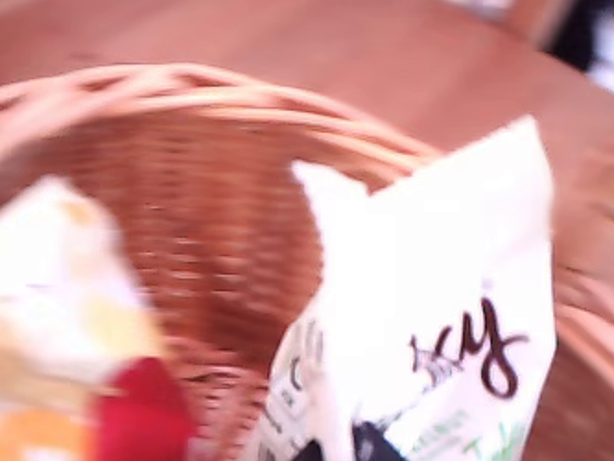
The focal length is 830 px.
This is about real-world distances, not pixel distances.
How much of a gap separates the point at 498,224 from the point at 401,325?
2.5 cm

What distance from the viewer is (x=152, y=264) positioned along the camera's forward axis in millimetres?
296

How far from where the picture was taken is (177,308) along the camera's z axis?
0.307m

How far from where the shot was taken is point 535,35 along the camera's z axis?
50.0cm

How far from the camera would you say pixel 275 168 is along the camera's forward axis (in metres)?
0.263

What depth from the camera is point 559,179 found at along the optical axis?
0.413 metres

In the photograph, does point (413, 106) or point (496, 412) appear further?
point (413, 106)

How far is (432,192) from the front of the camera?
0.127m

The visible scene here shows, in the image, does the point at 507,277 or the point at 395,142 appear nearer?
the point at 507,277

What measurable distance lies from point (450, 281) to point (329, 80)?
0.318 m

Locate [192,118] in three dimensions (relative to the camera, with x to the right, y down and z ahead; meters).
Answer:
(-0.034, -0.033, 0.252)

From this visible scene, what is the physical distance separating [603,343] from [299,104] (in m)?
0.108

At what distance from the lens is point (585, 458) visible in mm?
219

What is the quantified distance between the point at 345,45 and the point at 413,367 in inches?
13.98

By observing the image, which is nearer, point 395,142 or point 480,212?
point 480,212

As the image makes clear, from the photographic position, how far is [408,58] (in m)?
0.463

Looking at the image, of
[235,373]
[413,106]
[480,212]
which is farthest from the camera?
[413,106]

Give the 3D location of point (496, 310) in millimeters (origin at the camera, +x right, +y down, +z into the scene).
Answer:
(32, 13, 138)

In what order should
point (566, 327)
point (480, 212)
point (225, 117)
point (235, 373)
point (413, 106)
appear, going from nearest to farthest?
point (480, 212)
point (566, 327)
point (225, 117)
point (235, 373)
point (413, 106)

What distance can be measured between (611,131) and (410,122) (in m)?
0.110

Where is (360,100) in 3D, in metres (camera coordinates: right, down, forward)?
(0.027, -0.067, 0.430)

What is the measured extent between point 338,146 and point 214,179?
4.7 cm

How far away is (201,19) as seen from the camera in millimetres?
458
